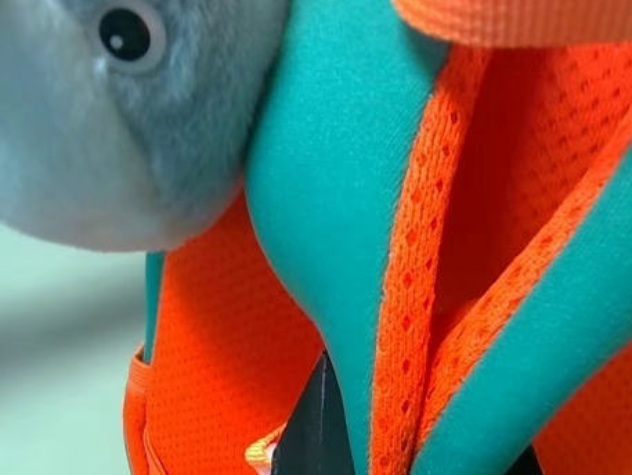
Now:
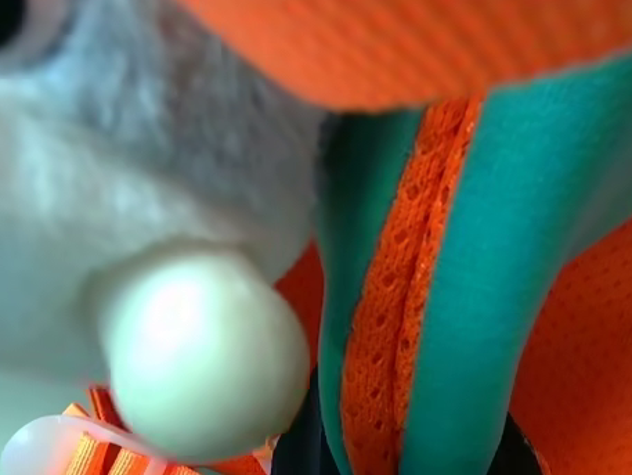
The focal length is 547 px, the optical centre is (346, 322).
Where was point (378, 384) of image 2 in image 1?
moved
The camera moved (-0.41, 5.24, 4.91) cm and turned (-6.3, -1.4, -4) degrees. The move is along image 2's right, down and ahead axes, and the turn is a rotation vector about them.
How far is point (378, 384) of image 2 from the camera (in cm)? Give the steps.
In image 1: it moved, so can't triangulate
Depth by eye ≈ 7.0 cm
